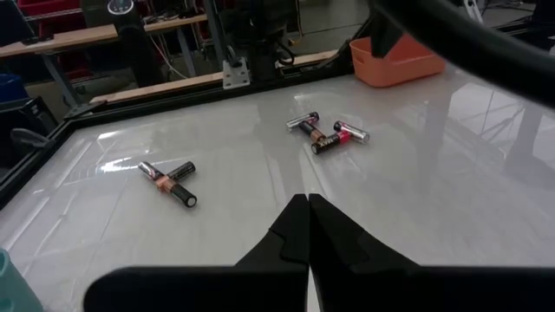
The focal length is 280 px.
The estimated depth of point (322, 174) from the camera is 0.31 m.
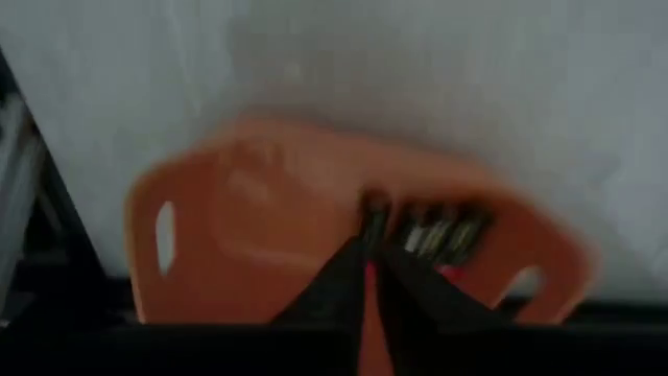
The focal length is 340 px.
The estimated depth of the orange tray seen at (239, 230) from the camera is 0.15 m.
